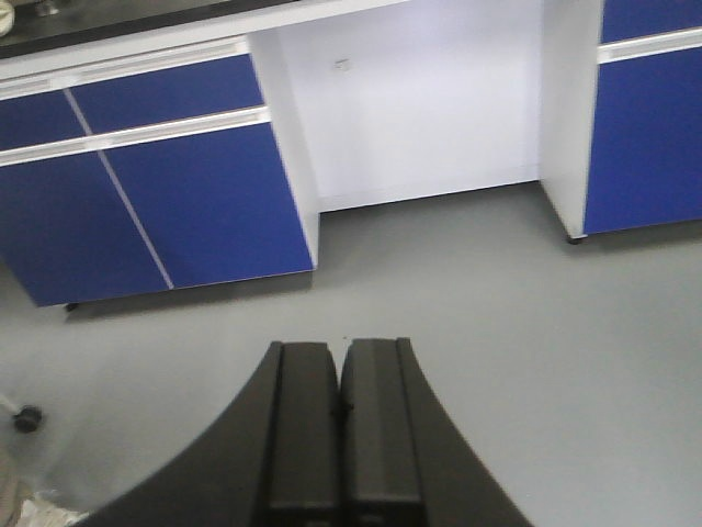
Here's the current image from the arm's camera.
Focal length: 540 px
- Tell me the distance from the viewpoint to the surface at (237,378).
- 127.6 cm.
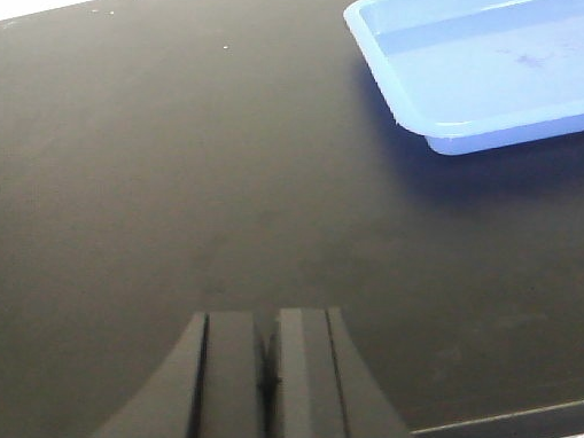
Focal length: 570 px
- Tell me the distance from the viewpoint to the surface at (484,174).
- 35.0 cm.
